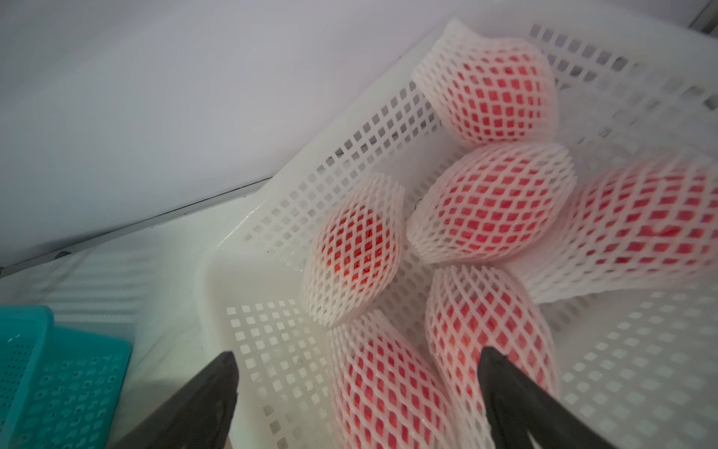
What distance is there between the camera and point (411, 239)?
8.01 inches

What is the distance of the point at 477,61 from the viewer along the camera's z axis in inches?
7.37

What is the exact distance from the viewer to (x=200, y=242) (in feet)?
1.160

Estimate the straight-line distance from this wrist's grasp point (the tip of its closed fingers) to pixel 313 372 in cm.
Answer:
13.3

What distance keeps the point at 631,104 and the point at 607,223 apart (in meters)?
0.091

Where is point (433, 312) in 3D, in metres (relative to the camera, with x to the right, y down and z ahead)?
(0.056, 0.062, 0.179)

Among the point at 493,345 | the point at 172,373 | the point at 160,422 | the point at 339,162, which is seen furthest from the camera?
the point at 172,373

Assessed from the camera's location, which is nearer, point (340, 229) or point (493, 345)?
point (493, 345)

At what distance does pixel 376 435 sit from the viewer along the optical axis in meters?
0.151

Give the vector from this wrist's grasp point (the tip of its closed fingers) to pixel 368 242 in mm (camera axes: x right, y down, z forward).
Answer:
(11, -34, 102)

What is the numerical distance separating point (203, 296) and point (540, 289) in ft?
0.779

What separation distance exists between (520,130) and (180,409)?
235 mm

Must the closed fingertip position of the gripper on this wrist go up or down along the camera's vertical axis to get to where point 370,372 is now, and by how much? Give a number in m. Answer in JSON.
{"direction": "down", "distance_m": 0.044}

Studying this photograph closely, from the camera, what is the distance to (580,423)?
0.061 m

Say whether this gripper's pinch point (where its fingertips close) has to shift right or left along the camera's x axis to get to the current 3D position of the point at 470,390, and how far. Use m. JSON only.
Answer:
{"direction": "right", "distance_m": 0.068}

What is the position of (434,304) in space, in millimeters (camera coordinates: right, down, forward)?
(58, 57, 182)

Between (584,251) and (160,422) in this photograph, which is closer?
(160,422)

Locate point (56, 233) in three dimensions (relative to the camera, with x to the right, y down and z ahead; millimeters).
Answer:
(-511, 24, 430)

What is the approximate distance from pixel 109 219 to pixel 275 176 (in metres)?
0.395

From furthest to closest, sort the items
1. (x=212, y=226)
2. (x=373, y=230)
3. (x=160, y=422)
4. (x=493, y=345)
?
(x=212, y=226) → (x=373, y=230) → (x=493, y=345) → (x=160, y=422)

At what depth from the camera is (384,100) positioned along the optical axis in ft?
0.693

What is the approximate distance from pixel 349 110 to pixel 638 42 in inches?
7.55

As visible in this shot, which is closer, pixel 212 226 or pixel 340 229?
pixel 340 229

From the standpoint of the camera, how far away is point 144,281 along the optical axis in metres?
0.361

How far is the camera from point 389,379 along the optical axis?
0.529 ft

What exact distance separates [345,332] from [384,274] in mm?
51

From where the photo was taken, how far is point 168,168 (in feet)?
1.072
